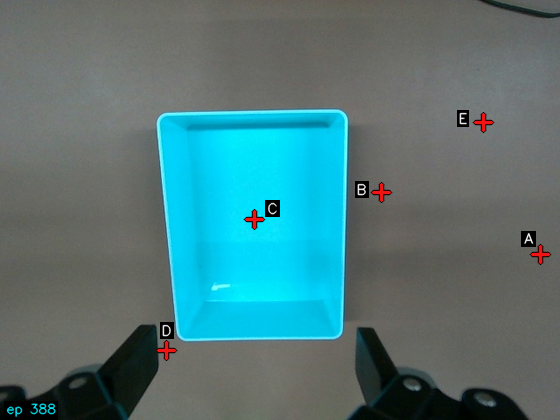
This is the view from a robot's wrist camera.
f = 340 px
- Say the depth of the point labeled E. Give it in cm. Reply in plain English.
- Looking through the camera, the point labeled E is about 51.1 cm away.
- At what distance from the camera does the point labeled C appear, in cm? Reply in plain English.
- The point labeled C has a depth from the camera of 54.1 cm.
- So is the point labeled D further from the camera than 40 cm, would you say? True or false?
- true
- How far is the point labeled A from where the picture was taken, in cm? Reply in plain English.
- The point labeled A has a depth from the camera of 55.2 cm.
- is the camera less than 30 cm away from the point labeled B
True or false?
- false
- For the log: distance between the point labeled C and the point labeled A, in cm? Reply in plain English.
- The distance separating the point labeled C and the point labeled A is roughly 47.3 cm.
